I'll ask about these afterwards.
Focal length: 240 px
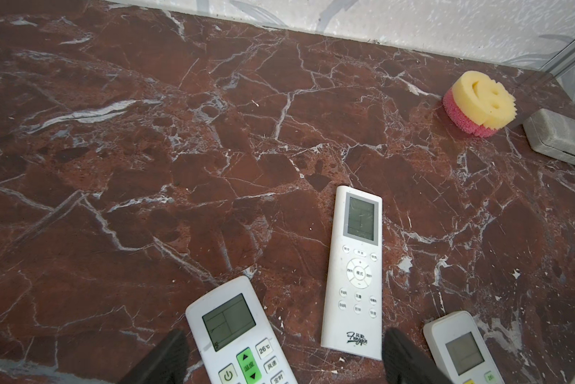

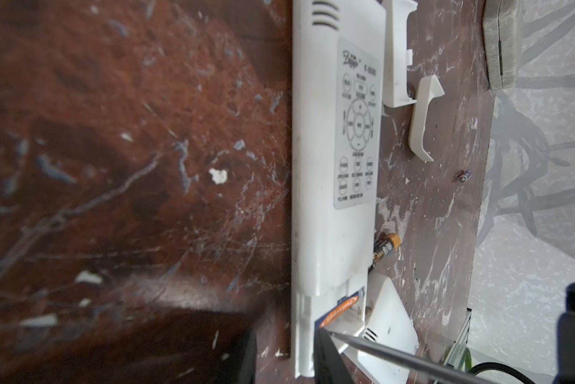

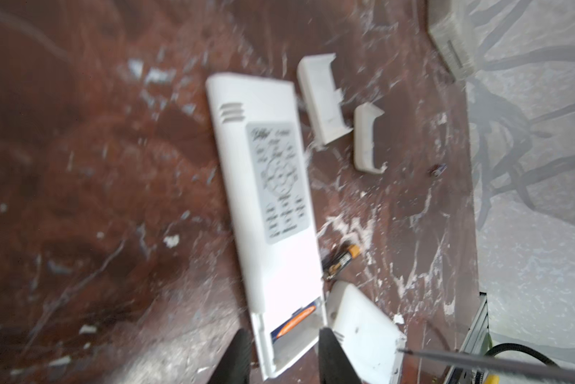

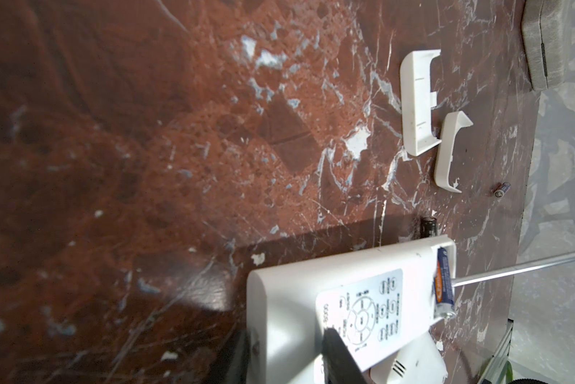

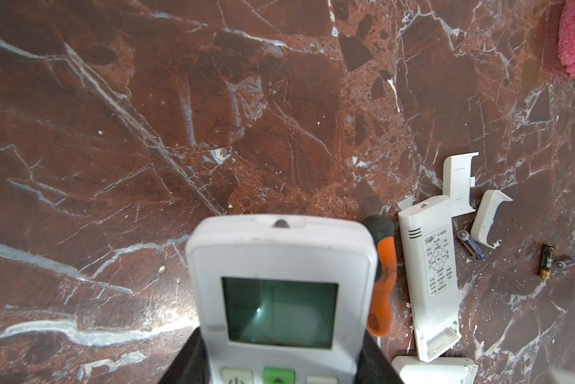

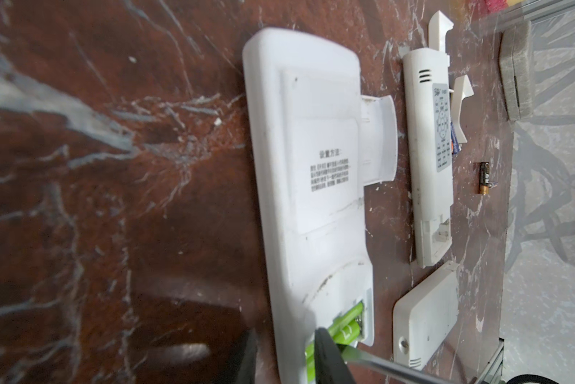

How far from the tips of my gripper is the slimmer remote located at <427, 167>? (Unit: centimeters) approximately 16 cm
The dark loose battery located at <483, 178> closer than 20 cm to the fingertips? no
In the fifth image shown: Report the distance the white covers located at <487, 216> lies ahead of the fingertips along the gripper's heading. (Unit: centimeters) approximately 16 cm
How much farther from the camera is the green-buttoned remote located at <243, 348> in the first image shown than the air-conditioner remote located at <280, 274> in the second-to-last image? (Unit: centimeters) 12 cm
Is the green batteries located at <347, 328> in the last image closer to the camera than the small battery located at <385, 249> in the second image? yes
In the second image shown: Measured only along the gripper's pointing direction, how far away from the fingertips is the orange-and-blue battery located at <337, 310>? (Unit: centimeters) approximately 2 cm
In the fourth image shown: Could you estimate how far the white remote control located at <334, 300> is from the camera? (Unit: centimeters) approximately 10 cm
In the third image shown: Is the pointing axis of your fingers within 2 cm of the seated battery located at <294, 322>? no
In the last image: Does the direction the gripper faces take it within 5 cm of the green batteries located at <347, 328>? yes
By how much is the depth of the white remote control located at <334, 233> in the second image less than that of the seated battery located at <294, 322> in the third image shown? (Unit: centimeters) 5 cm
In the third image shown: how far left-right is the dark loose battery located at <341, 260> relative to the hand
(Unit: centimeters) right by 5 cm
